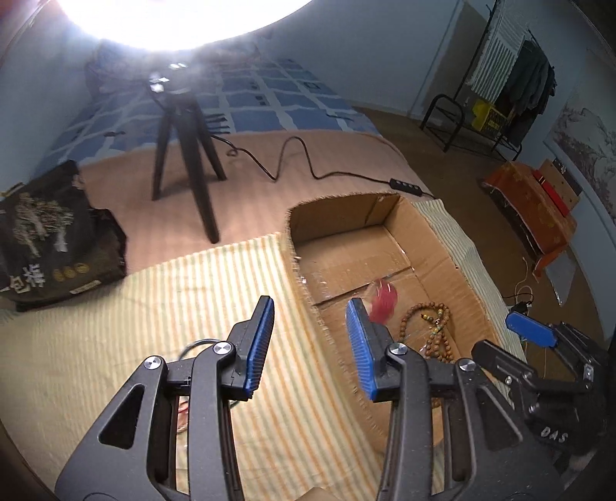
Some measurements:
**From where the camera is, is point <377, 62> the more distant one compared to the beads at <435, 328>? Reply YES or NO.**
YES

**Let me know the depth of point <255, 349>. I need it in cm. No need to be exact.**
8 cm

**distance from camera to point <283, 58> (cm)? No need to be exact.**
106 cm

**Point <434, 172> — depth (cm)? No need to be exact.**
118 cm

